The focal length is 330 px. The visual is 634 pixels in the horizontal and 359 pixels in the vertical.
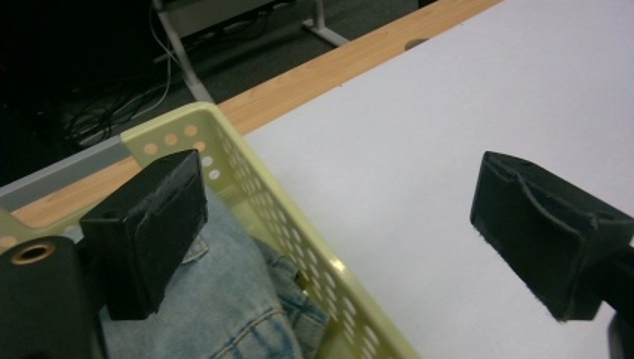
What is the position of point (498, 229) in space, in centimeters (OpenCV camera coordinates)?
(4.9, 1.3, 8.7)

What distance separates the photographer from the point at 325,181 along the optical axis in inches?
11.07

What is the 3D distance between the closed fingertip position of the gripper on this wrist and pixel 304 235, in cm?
5.7

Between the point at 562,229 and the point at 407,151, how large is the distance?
0.231 metres

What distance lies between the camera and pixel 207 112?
0.759ft

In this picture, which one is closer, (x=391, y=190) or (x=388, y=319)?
(x=388, y=319)

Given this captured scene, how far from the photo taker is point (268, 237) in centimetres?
24.8

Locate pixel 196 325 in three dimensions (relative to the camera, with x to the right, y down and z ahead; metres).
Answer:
(-0.065, 0.078, 0.173)

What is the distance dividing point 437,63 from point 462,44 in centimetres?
5.4

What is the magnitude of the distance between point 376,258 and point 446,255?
4.9 centimetres

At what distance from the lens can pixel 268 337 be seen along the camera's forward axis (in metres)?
0.153

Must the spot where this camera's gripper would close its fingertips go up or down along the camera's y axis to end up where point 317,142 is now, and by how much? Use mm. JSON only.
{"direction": "up", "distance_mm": 37}

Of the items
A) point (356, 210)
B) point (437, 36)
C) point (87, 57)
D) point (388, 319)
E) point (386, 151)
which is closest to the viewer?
point (388, 319)

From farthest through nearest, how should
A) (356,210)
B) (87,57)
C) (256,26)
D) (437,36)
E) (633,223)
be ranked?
(256,26) > (87,57) > (437,36) > (356,210) > (633,223)

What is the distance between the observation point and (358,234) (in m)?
0.245

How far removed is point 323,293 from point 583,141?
26.2 centimetres

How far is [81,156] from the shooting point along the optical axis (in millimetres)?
212

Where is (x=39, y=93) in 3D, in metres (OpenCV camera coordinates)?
(-1.288, -0.400, 1.494)

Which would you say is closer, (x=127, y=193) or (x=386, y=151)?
(x=127, y=193)

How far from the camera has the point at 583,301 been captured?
6.7 cm

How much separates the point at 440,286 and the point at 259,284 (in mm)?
119

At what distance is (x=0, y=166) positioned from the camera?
3.688 ft

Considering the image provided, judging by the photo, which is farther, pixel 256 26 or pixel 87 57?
pixel 256 26

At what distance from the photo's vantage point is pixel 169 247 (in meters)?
0.077

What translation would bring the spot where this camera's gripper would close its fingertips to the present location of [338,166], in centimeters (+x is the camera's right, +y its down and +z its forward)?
(0.9, -1.3, 17.9)

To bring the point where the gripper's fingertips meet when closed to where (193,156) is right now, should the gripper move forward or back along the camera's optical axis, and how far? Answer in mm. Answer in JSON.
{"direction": "back", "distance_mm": 19}

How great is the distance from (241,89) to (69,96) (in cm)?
85.5
